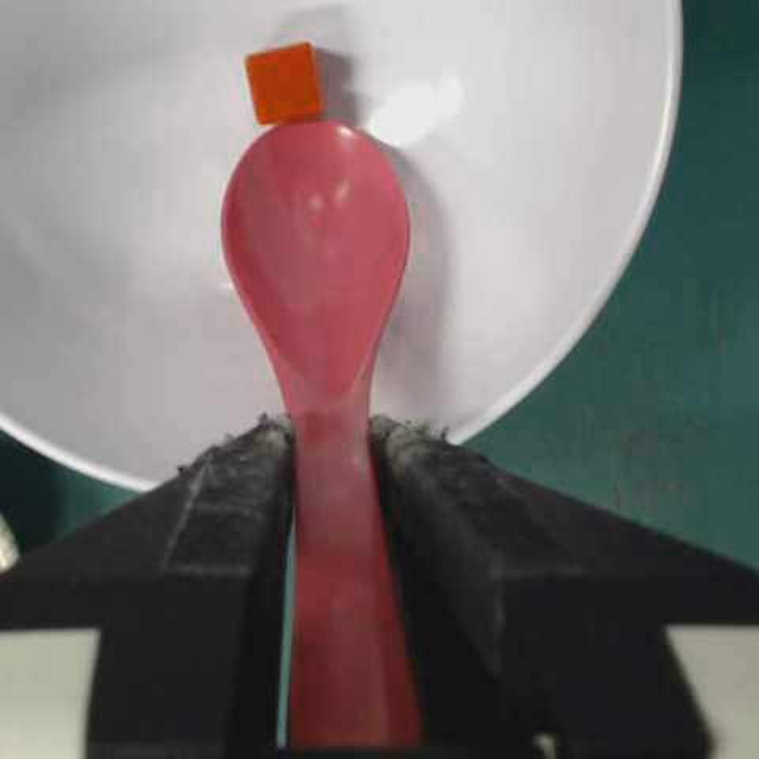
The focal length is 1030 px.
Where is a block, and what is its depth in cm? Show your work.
Pixel: (282, 83)
Endpoints: (252, 92), (321, 78)
Size in pixels = √((321 − 252)² + (92 − 78)²) = 70 px
Actual size ≈ 1.5 cm
Distance = focal length × actual size / size in pixels = 1030 × 1.5 / 70 = 22.1 cm
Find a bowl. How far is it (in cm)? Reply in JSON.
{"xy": [11, 237], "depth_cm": 22.0}
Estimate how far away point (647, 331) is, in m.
0.249
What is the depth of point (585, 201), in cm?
18.7
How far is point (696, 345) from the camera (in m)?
0.249
